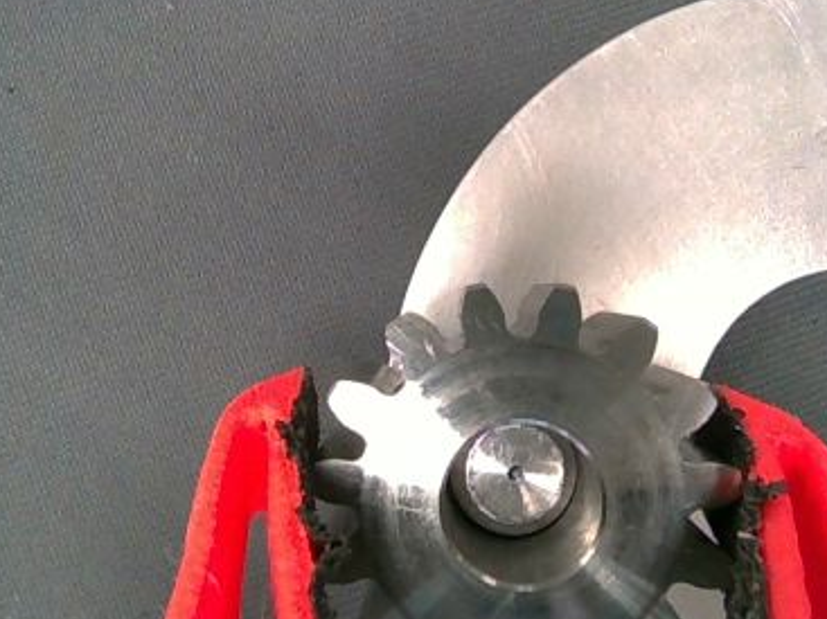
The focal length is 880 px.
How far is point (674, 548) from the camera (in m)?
0.081
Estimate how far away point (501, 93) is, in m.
0.134
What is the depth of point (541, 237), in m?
0.124
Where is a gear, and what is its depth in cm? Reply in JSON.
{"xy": [528, 480], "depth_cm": 8.2}
